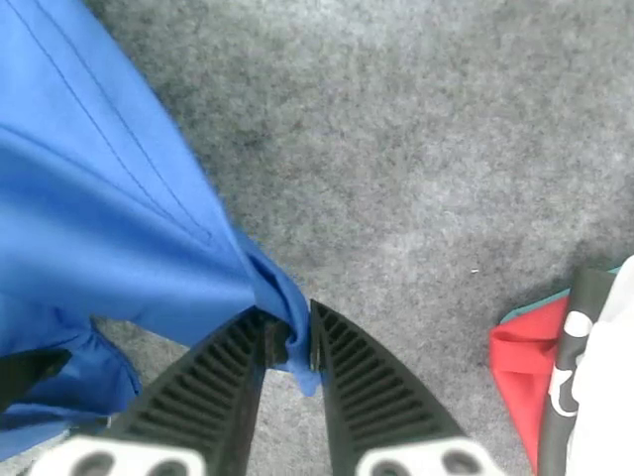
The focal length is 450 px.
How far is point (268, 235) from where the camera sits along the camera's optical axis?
18.0cm

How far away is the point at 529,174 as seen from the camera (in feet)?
0.584

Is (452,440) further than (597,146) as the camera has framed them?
No

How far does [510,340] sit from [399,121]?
0.100 meters

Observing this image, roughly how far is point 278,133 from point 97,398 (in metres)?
0.130

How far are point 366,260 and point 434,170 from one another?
0.045 m

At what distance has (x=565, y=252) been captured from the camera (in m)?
0.189

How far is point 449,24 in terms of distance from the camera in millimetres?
159

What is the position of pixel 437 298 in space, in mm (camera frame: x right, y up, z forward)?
(48, -26, 194)

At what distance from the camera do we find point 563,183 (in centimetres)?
18.0

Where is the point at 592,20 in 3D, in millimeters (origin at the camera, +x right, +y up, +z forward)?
(96, 78, 160)

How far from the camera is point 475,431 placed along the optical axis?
21.8 centimetres

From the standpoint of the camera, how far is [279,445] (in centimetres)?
22.6

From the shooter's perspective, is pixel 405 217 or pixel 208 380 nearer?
pixel 208 380

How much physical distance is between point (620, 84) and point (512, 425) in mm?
160

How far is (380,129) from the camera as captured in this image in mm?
169

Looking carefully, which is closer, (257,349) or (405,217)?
(257,349)
